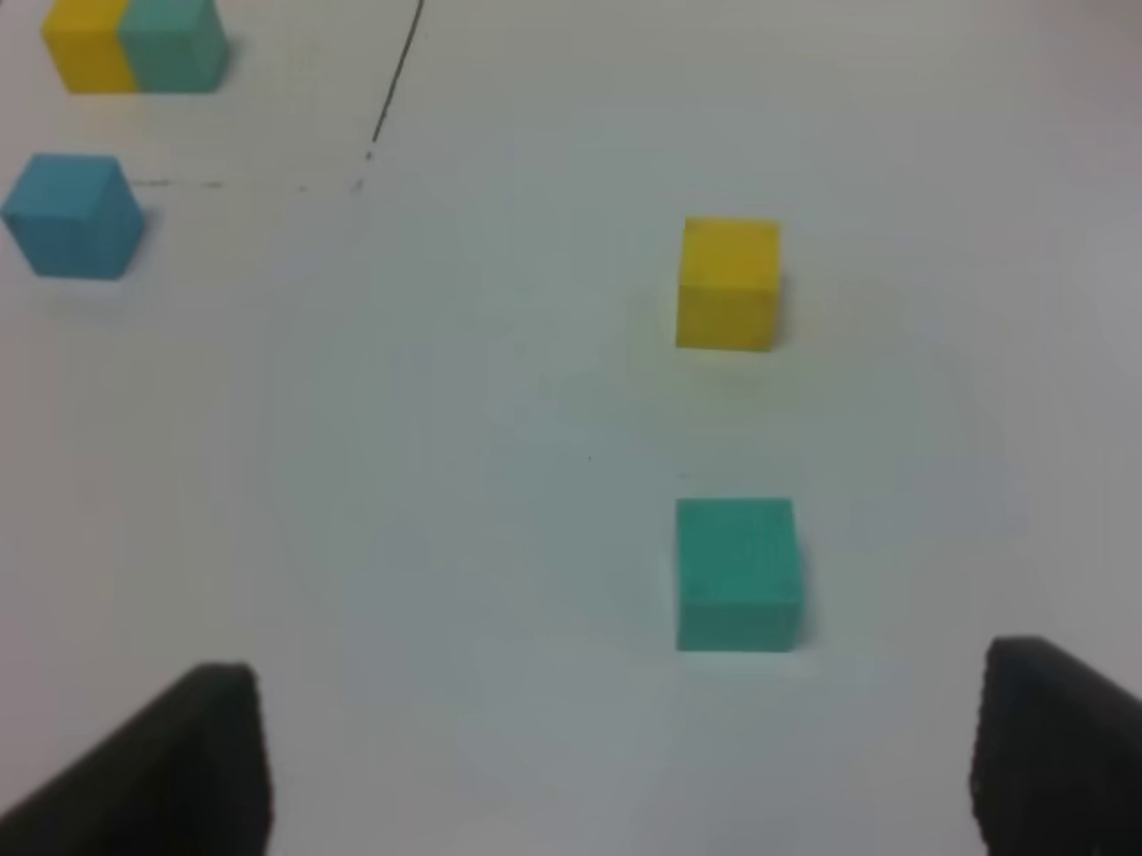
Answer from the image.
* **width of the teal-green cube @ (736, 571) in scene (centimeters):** 4.3
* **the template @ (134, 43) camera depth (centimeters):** 57.4
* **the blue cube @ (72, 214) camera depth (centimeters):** 48.0
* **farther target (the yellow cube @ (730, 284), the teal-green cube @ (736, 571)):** yellow cube
